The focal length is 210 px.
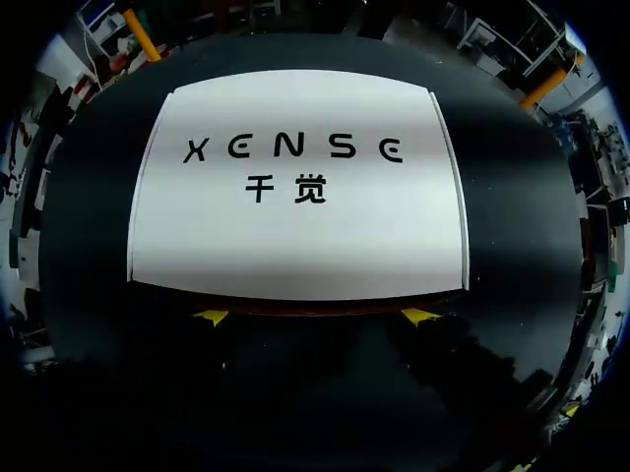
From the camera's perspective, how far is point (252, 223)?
0.085 m

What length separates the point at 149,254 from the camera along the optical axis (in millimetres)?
80

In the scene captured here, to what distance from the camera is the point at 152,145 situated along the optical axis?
91mm

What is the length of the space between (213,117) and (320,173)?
0.071 meters

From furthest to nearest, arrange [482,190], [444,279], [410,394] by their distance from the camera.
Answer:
[482,190] > [410,394] > [444,279]

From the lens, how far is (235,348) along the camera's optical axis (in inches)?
4.69

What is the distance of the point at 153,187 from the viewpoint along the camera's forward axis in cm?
8.6

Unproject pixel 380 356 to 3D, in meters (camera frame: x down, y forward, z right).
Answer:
(0.089, 0.123, 0.045)

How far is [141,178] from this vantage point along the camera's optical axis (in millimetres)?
87

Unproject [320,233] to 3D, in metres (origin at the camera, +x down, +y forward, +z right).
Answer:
(0.001, 0.085, 0.002)

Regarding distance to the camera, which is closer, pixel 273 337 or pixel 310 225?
pixel 310 225

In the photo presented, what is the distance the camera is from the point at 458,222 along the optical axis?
9.0 cm

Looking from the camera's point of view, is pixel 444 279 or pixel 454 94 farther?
pixel 454 94

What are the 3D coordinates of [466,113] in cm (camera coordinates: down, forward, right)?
(-13.0, 15.8, 16.5)

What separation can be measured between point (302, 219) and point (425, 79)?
222 mm

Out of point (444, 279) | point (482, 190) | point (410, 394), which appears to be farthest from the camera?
point (482, 190)

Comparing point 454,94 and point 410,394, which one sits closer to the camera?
point 410,394

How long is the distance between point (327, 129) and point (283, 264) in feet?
0.219

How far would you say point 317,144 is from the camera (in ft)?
0.301

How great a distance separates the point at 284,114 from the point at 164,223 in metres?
0.082

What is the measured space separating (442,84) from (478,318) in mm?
250

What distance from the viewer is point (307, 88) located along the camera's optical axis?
0.099 metres

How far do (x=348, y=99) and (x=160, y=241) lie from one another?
0.405 feet
